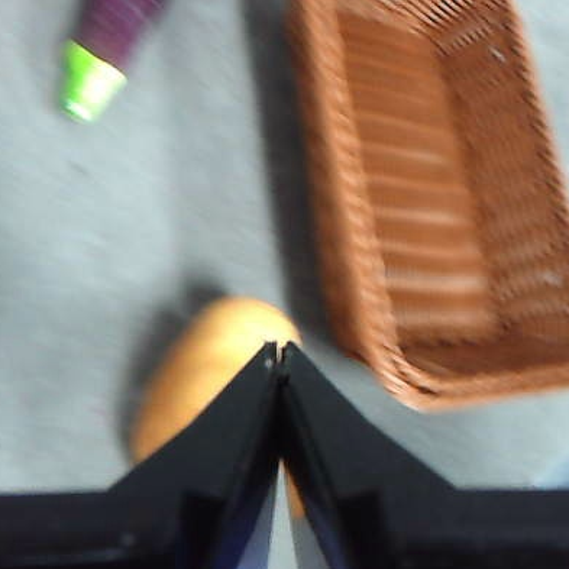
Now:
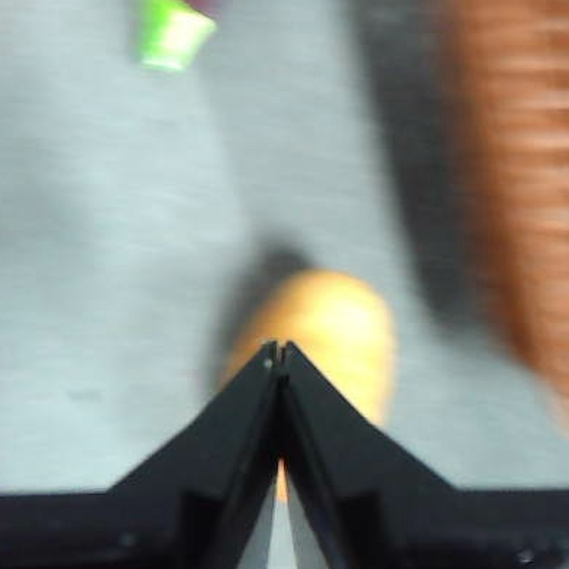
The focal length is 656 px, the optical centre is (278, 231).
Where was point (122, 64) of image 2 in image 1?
[39, 114]
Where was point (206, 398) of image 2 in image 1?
[117, 430]
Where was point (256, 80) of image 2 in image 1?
[168, 130]
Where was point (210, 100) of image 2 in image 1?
[123, 149]
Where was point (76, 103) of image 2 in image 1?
out of view
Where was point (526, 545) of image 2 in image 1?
on the gripper
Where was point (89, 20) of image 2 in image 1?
[6, 74]
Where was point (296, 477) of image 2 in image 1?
on the gripper
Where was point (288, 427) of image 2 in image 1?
on the gripper
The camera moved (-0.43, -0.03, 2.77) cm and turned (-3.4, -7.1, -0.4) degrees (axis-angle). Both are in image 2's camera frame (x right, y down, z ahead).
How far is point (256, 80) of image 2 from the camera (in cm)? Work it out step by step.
In image 1: (168, 130)
Lens distortion: small
Corrected for the turn = (168, 130) rotated by (3.4, 7.1, 0.4) degrees = (250, 91)
Parallax in y = 91 - 80 = 11 px
Pixels from centre = 91 - 231 = -140 px
Depth = (focal length * move down - pixels from centre * move ahead) / parallax = (656 * (-0.03) - (-140) * 2.77) / 11 = (-19.68 - (-387.8)) / 11 = 368.12 / 11 = 33.5 cm
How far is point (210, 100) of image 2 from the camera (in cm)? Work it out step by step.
In image 1: (123, 149)
Lens distortion: small
Corrected for the turn = (123, 149) rotated by (3.4, 7.1, 0.4) degrees = (207, 110)
Parallax in y = 110 - 100 = 10 px
Pixels from centre = 110 - 231 = -121 px
Depth = (focal length * move down - pixels from centre * move ahead) / parallax = (656 * (-0.03) - (-121) * 2.77) / 10 = (-19.68 - (-335.17)) / 10 = 315.49 / 10 = 31.5 cm
